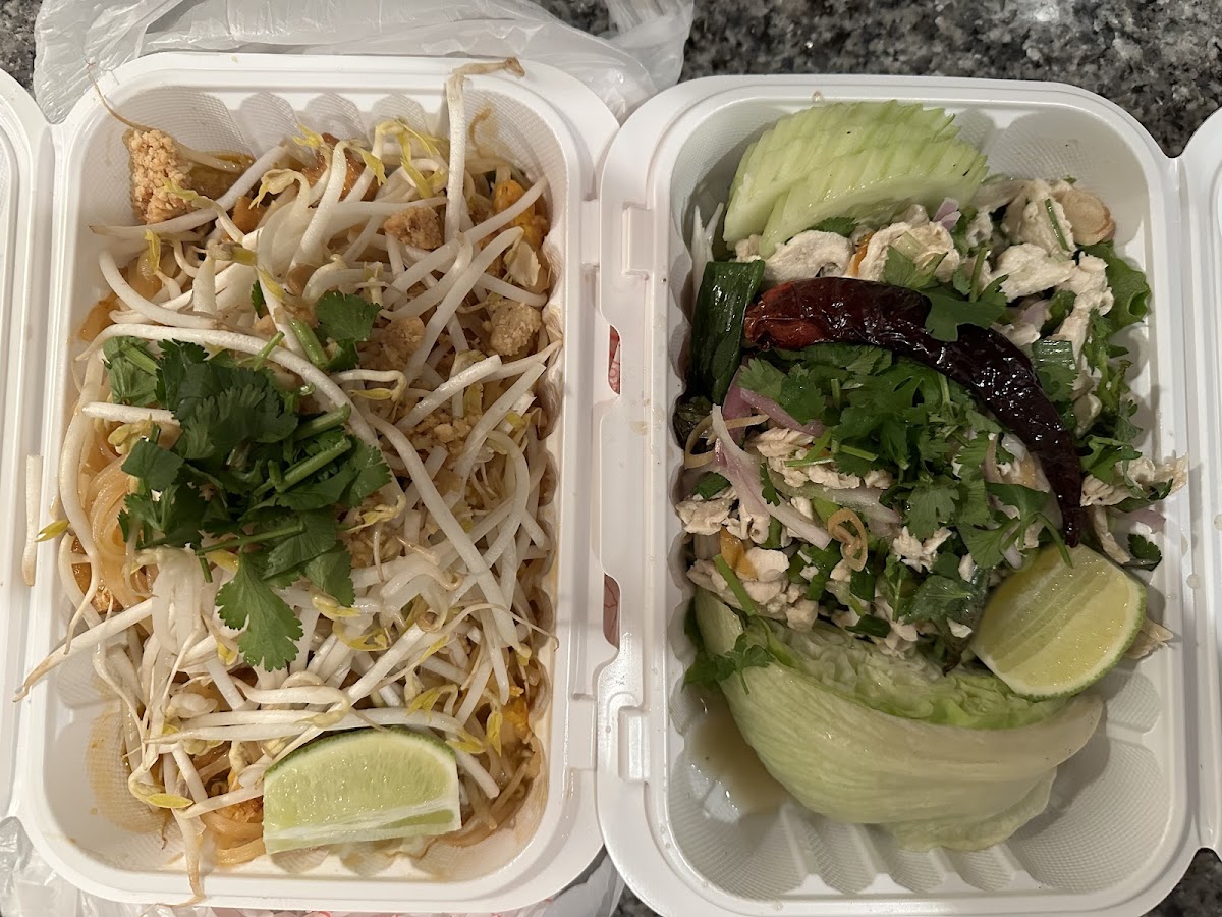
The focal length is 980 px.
Find out if the dried red chili pepper is farther than 19 inches from the camera
no

Please estimate how far the sliced cucumber located at (815,149) lies from the dried red chili pepper located at (953,361). Measure in inches. Round it.
3 inches

what is distance of the sliced cucumber located at (815,149) to the camera
Measure in inches. Round it.
10 inches

